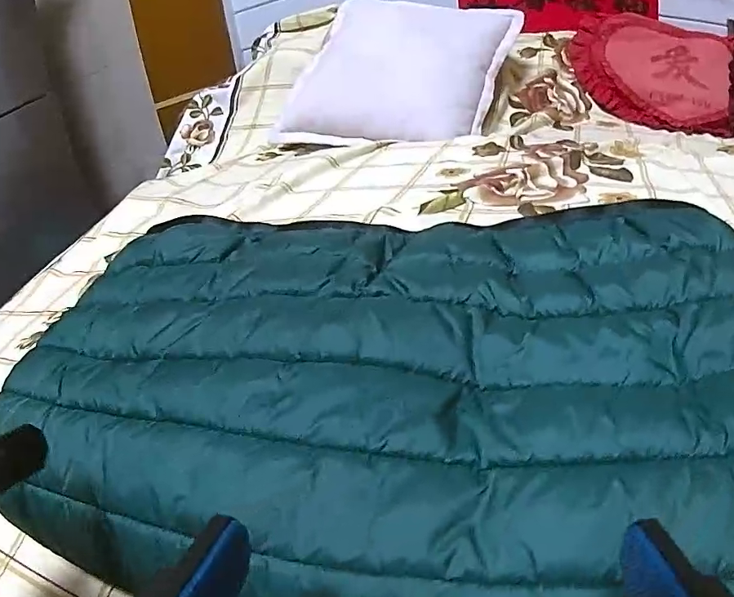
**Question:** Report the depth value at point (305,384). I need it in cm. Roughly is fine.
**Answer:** roughly 20 cm

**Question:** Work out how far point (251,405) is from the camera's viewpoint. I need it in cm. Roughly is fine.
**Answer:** roughly 20 cm

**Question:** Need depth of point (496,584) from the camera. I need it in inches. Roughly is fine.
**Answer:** roughly 5 in

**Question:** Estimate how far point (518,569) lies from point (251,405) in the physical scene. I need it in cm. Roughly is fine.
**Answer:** roughly 12 cm

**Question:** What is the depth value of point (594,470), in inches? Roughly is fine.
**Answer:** roughly 6 in

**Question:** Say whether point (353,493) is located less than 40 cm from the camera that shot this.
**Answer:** yes

